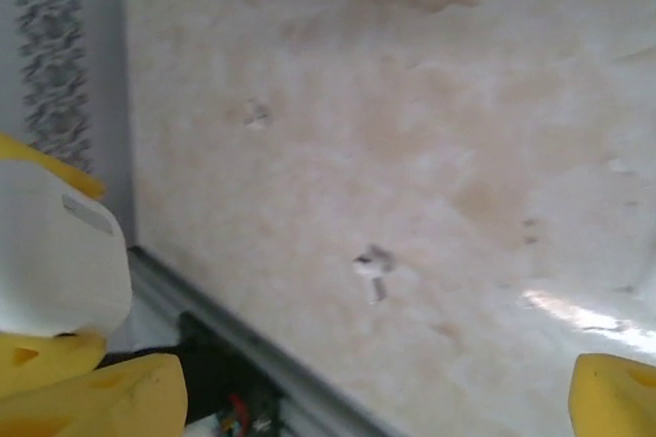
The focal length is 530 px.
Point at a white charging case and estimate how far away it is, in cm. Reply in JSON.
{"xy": [42, 263], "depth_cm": 12.4}
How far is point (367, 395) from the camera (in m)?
0.365
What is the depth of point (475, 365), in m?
0.290
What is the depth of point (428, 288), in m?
0.310
